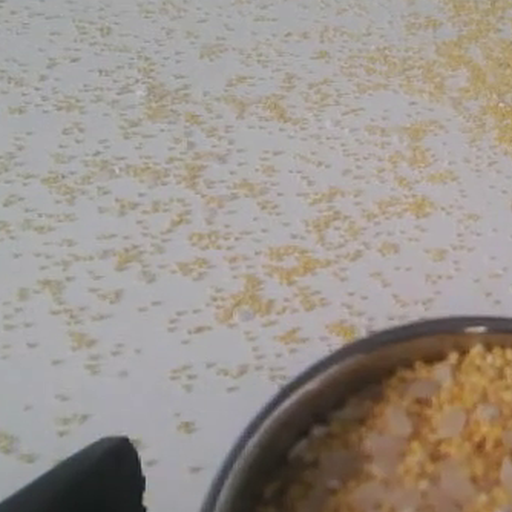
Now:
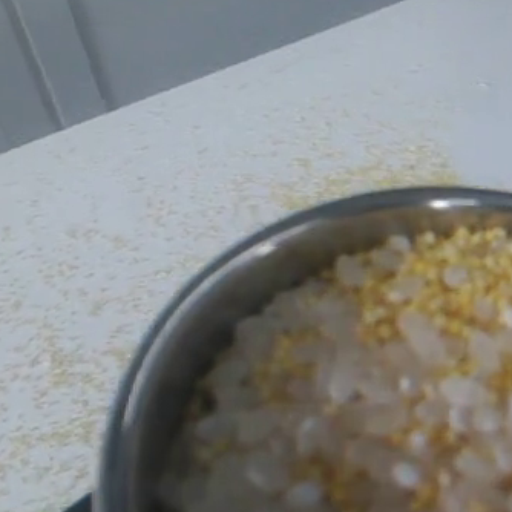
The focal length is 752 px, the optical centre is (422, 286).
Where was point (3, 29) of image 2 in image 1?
out of view
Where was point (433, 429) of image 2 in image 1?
moved
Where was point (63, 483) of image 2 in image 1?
[149, 226]
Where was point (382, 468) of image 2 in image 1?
moved
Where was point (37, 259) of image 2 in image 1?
out of view
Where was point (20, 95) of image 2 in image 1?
out of view
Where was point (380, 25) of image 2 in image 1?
out of view
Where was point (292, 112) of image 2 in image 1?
out of view
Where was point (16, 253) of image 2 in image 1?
out of view
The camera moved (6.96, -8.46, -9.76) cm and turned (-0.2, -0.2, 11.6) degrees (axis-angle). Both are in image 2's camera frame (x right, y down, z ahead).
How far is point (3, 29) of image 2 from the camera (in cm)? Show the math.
Match in image 1: out of view, so can't triangulate
Estimated depth ~ 84.0 cm
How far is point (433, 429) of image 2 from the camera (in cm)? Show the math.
Match in image 1: it moved, so can't triangulate
Estimated depth ~ 8.8 cm
